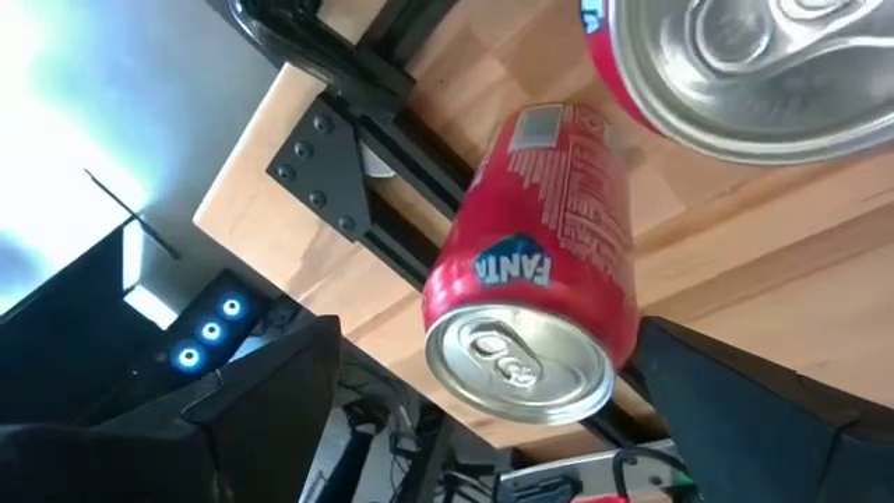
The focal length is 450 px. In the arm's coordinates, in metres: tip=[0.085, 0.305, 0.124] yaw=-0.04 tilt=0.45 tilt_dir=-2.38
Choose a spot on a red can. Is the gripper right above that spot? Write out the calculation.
Red can: pixel (538, 266)
Where the gripper would land: (498, 318)
Offset right in the image ≈ 0.008 m
Offset up in the image ≈ 0.010 m
Image right, in the arm's axes = (cos(yaw), sin(yaw)) = (cos(-0.04), sin(-0.04)) = (0.999, -0.040)
Image up, in the arm's axes = (-sin(yaw), cos(yaw)) = (0.040, 0.999)
Move = offset right × image right + offset up × image up = 0.008 × (0.999, -0.040) + 0.010 × (0.040, 0.999) = (0.008, 0.010) m
New position = tip + move = (0.085, 0.305) + (0.008, 0.010) = (0.093, 0.315) m
Length of the move = √(0.008² + 0.010²) = 0.013 m
Lined up (within 0.02 m)? 0.013 < 0.02, so yes
